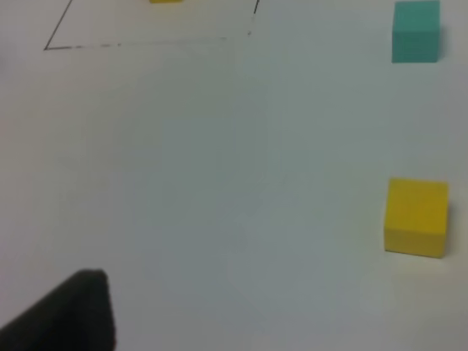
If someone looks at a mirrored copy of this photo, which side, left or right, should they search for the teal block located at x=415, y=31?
left

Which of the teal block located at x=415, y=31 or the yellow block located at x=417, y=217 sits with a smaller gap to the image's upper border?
the teal block

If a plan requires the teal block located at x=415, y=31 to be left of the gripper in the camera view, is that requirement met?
no

